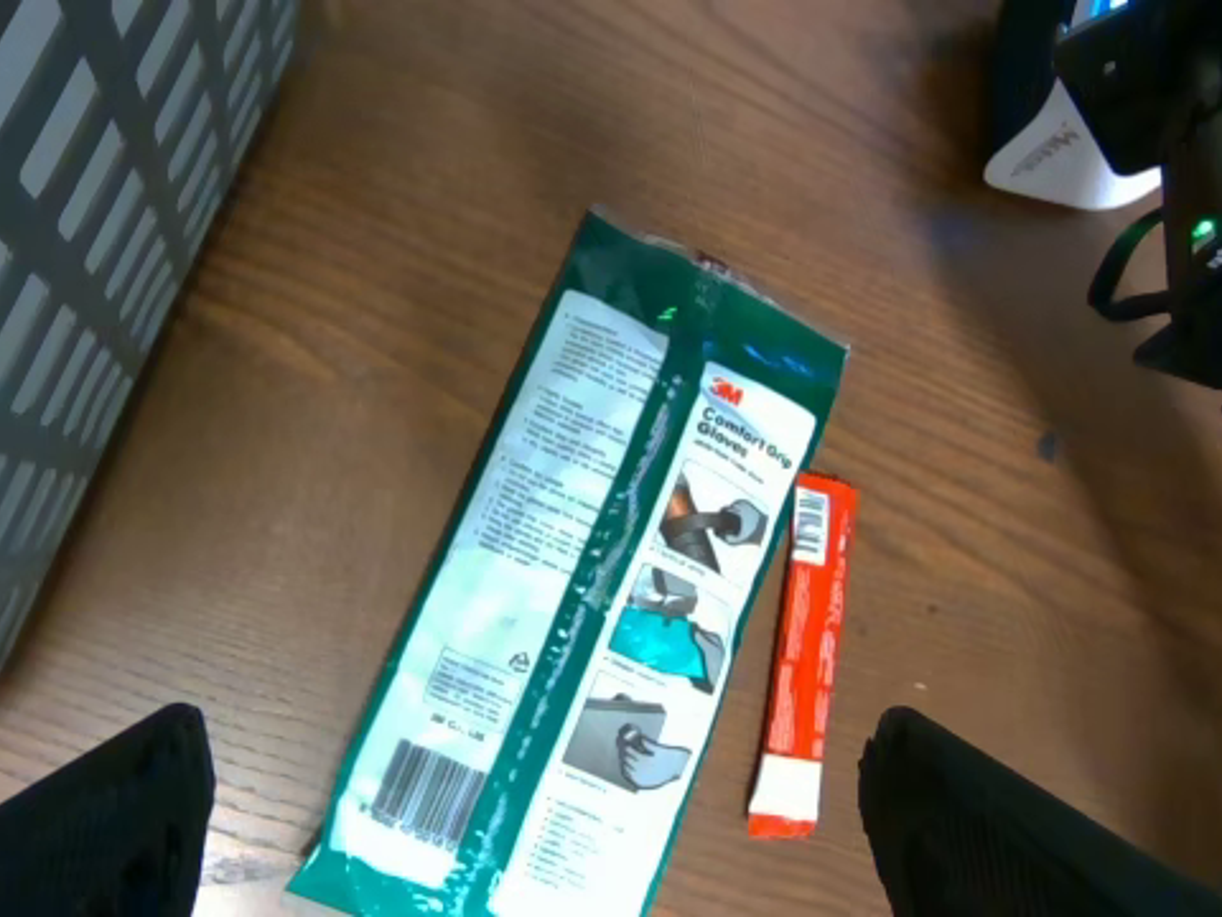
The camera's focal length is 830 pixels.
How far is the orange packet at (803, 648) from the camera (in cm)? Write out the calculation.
Actual size ≈ 15.6 cm
Edges: (780, 837), (825, 478)
Size in pixels = √((825 − 780)² + (837 − 478)²) = 362 px
Depth = focal length × actual size / size in pixels = 830 × 15.6 / 362 = 35.8 cm
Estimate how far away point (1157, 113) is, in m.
0.280
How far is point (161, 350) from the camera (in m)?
0.328
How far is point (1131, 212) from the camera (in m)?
0.438
